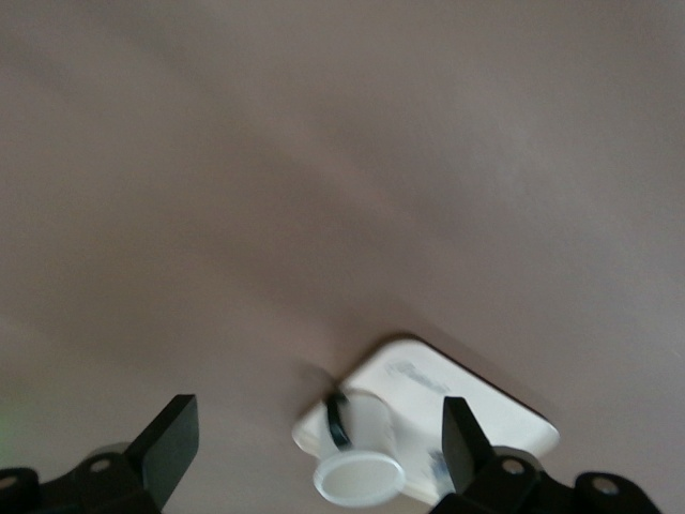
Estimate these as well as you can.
To aim directly at the cup at column 360, row 473, the end effector must shift, in its own camera frame, down.
Along the tool axis, the cup at column 360, row 473 sits beyond the tool tip by 28.2 centimetres.
The lateral offset of the cup at column 360, row 473 from the gripper fingertips is 2.6 centimetres to the right.
